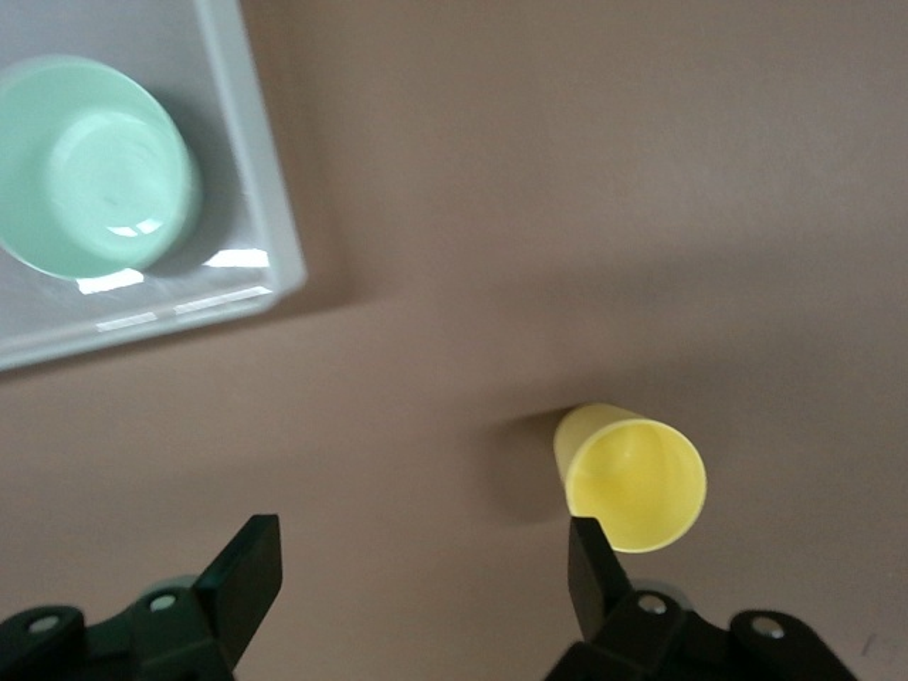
In this wrist-cam shot, should you move up or down to point straight at the mint-green bowl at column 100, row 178? Reply in plain English.
Looks like up.
How far must I push the gripper forward so the fingertips line up with the mint-green bowl, in cm? Reply in plain English.
19.6 centimeters along the approach axis.
how far in front of the tool tip is the yellow cup, along the approach
Report lengths in cm. Reply in plain English.
18.8 centimeters in the pointing direction.
Camera view: the yellow cup left or right of the gripper? Reply in plain English.
Right, no doubt.
